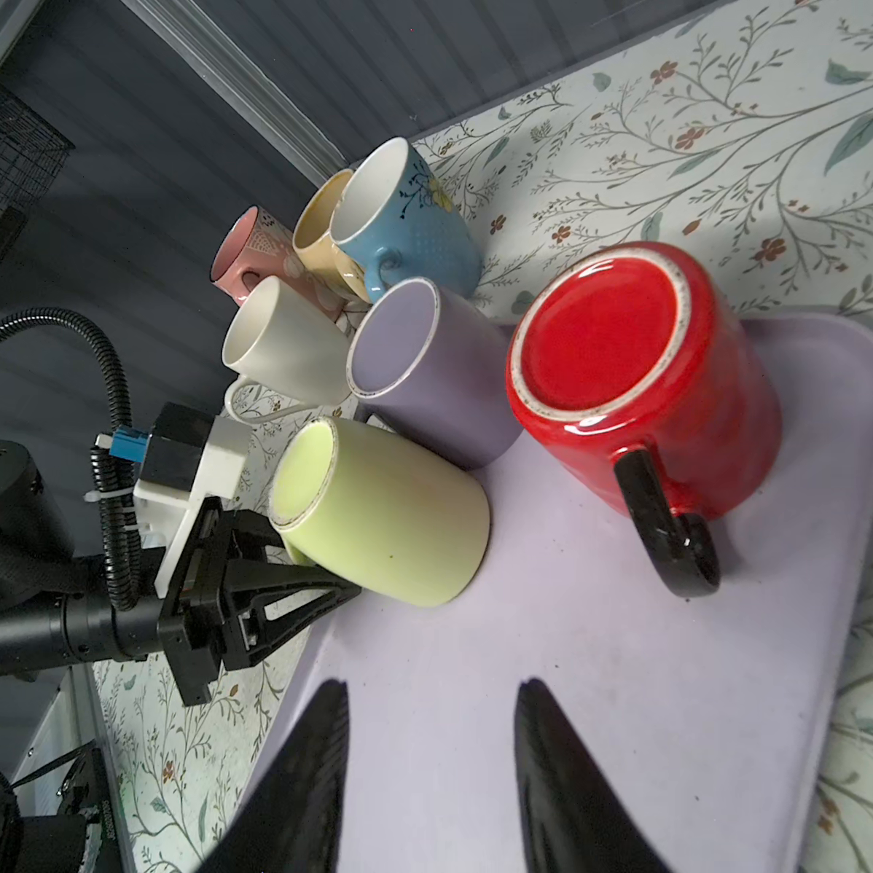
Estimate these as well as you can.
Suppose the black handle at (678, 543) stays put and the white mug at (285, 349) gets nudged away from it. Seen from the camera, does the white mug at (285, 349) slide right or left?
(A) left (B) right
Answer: A
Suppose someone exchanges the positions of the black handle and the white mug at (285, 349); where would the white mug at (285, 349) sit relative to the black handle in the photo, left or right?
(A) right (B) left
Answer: A
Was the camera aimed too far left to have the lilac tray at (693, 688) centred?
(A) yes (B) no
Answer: A
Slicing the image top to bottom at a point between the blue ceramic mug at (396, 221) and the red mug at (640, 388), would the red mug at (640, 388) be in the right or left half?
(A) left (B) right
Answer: B
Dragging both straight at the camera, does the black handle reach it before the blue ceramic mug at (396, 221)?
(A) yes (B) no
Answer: A
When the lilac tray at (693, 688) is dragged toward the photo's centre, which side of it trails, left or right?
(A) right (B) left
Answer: A
